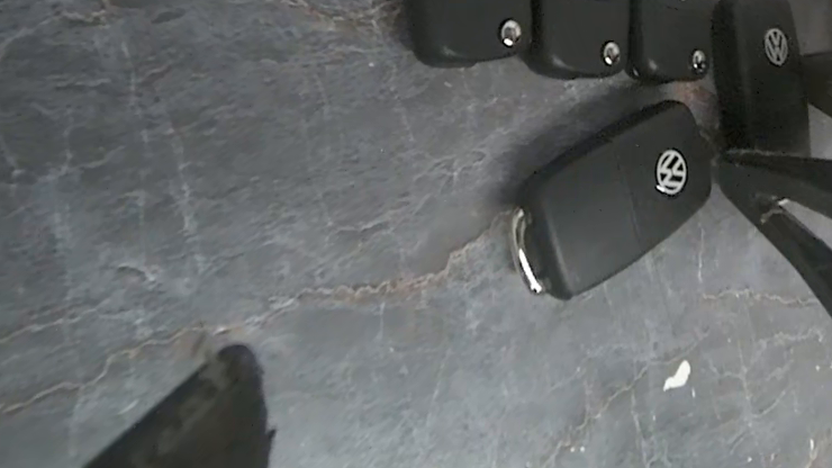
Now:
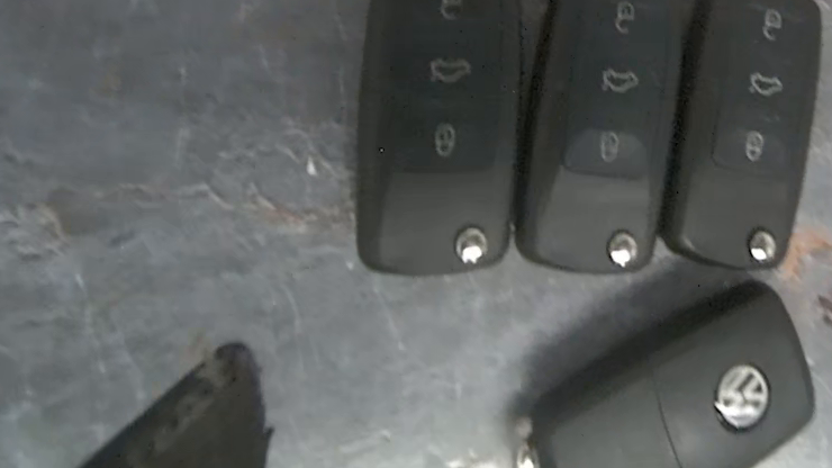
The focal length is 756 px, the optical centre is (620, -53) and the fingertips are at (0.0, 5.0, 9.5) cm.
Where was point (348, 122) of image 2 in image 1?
out of view
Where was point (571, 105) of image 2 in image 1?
out of view
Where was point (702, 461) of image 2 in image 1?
[645, 218]
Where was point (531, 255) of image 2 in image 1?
[535, 60]
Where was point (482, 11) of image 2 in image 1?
out of view
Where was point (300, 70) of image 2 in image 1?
out of view
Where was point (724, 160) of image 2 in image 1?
out of view
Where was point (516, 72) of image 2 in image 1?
out of view
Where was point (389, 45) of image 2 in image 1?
out of view
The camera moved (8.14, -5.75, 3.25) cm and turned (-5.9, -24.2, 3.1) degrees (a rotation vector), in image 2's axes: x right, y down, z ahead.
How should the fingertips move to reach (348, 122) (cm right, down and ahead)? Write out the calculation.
Match in image 1: out of view, so can't triangulate
Depth by eye ≈ 16.9 cm
Right of the camera ≈ -6.1 cm
Down from the camera ≈ 3.6 cm
Offset = (right, down, depth) - fingertips = (-6.1, 3.6, 16.9) - (0.0, 5.0, 9.5) = (-6.1, -1.4, 7.4) cm
Is that point where the fingertips would close? no
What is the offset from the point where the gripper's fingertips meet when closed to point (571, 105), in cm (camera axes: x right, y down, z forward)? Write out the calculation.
Match in image 1: out of view, so can't triangulate
Depth by eye ≈ 16.5 cm
Right of the camera ≈ -1.1 cm
Down from the camera ≈ 3.2 cm
Offset = (right, down, depth) - fingertips = (-1.1, 3.2, 16.5) - (0.0, 5.0, 9.5) = (-1.1, -1.8, 7.0) cm
Is that point where the fingertips would close? no
